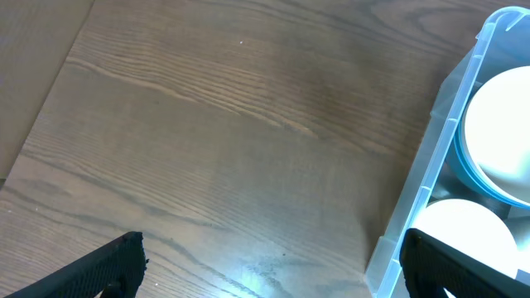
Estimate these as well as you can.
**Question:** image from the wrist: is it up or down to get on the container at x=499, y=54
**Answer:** Up

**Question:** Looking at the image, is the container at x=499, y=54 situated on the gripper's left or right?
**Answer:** Right

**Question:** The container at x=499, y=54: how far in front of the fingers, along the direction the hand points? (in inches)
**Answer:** 12.1 inches

